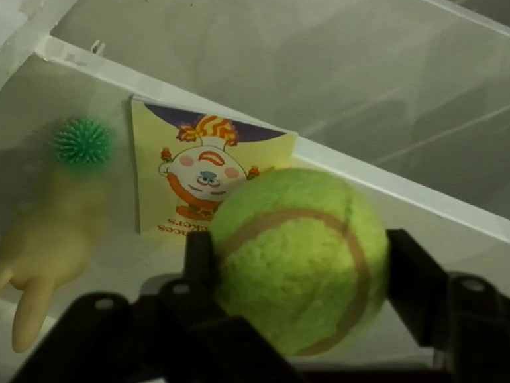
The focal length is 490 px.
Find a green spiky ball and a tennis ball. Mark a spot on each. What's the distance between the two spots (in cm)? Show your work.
Green spiky ball: pixel (82, 140), depth ≈ 30.4 cm
Tennis ball: pixel (297, 230), depth ≈ 15.0 cm
Offset in the image plane ≈ 11.5 cm
Depth offset = 30.4 − 15.0 = 15.4 cm
Distance = √(offset in the image plane² + depth offset²) = √(11.5² + 15.4²) = 19.2 cm
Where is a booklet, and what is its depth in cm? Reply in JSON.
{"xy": [203, 152], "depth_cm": 31.4}
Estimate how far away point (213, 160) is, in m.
0.317
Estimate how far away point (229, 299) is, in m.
0.152
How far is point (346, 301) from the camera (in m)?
0.147
